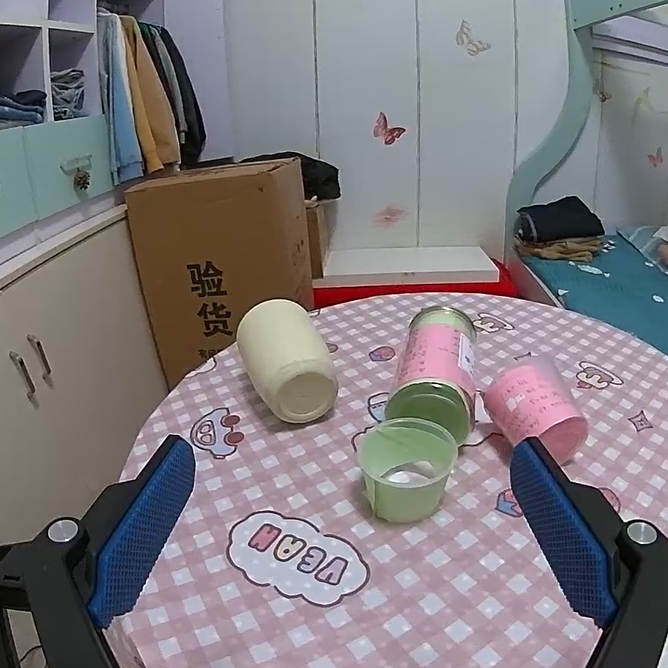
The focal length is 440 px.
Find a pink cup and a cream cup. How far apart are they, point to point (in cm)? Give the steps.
Pink cup: pixel (537, 408), depth ≈ 29.0 cm
Cream cup: pixel (288, 369), depth ≈ 34.4 cm
Difference across the image ≈ 18.3 cm
Depth difference = 34.4 − 29.0 = 5.4 cm
Distance = √(difference across the image² + depth difference²) = √(18.3² + 5.4²) = 19.1 cm
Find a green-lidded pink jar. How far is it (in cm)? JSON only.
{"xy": [435, 373], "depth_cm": 31.7}
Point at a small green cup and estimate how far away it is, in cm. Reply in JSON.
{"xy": [408, 469], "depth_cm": 29.8}
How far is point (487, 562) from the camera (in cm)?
23.6
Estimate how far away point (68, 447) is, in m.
0.82
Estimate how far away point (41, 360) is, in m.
0.75
